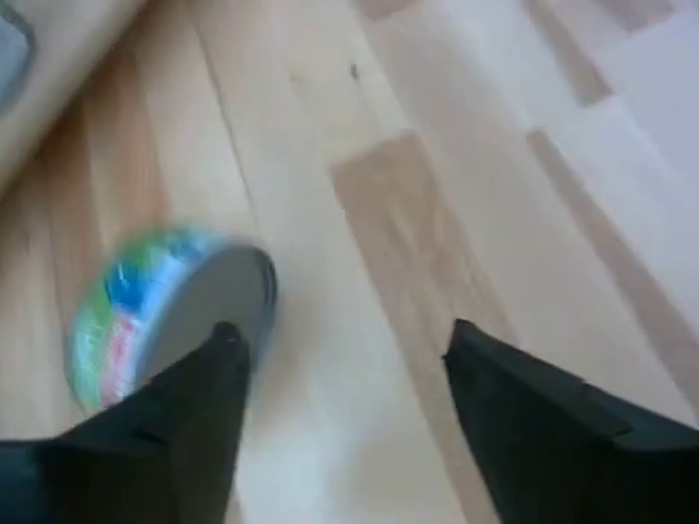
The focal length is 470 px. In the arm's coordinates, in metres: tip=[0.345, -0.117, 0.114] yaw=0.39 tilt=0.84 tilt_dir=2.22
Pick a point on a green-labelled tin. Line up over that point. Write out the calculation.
Green-labelled tin: at (187, 281)
Where the gripper would land: (393, 410)
Offset right in the picture ~ -0.055 m
Offset up in the picture ~ 0.032 m
Picture right, in the arm's axes = (cos(yaw), sin(yaw)) = (cos(0.39), sin(0.39)) = (0.925, 0.380)
Picture up, in the arm's axes = (-sin(yaw), cos(yaw)) = (-0.380, 0.925)
Move = offset right * picture right + offset up * picture up = -0.055 * (0.925, 0.380) + 0.032 * (-0.380, 0.925) = (-0.063, 0.009) m
New position = tip + move = (0.345, -0.117) + (-0.063, 0.009) = (0.282, -0.108) m
Distance to move = sqrt((-0.063)**2 + 0.009**2) = 0.064 m
Lined up before the move (within 0.02 m)? 0.064 >= 0.02, so no
